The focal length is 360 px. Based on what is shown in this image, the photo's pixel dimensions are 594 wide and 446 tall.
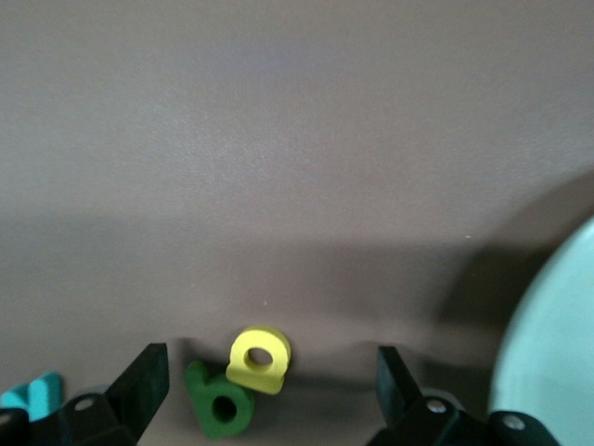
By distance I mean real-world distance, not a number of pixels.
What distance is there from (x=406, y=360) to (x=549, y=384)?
0.165 ft

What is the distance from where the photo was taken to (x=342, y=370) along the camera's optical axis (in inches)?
5.91

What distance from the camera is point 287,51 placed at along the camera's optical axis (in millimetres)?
148

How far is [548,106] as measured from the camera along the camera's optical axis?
14.0 cm

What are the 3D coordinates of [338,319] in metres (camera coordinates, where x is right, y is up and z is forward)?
(0.016, -0.039, 0.150)

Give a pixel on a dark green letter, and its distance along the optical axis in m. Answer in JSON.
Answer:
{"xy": [219, 401], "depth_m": 0.151}

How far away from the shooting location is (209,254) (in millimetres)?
154

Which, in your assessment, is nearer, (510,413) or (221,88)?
(510,413)

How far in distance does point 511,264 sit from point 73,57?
0.671 feet

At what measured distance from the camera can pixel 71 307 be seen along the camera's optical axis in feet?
0.524

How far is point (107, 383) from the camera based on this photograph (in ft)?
0.524

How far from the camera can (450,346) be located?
14.5cm

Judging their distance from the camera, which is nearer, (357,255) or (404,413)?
(404,413)

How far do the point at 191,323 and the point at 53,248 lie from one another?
72 mm

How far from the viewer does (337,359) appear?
150 mm

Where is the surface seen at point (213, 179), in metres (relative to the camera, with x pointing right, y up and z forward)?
(-0.036, 0.019, 0.152)

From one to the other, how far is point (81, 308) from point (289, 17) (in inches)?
6.12

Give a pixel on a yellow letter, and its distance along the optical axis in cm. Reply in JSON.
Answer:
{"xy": [258, 359], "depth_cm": 15.2}

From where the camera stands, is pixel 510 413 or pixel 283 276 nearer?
pixel 510 413
